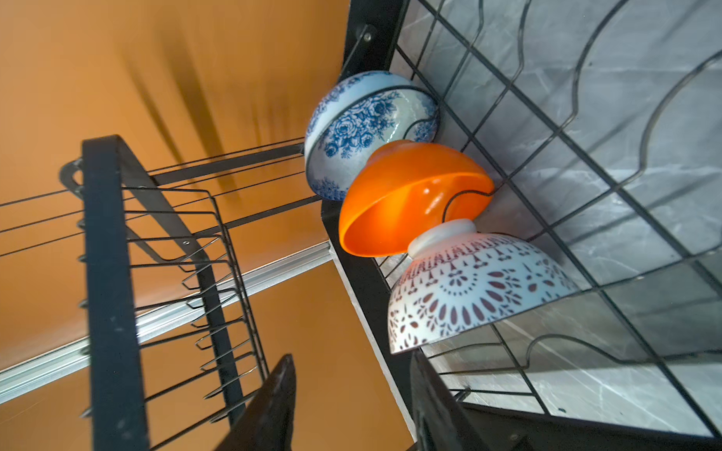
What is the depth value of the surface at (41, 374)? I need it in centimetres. 49.4 cm, roughly.
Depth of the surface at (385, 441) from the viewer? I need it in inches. Roughly 23.3 in from the viewpoint.
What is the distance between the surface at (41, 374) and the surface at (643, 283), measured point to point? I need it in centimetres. Close to 88.2 cm.
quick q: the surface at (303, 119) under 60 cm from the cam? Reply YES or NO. YES
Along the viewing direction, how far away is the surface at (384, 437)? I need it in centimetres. Maybe 59.5 cm.
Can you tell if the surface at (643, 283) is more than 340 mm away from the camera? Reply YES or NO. NO
